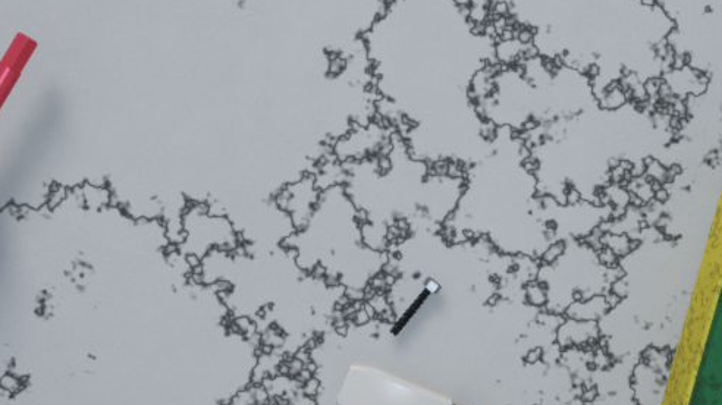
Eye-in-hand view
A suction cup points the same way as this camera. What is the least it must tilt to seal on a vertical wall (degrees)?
87 degrees.

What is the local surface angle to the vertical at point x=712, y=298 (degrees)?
1 degree.

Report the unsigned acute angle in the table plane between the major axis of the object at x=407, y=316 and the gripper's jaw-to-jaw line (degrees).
52 degrees.

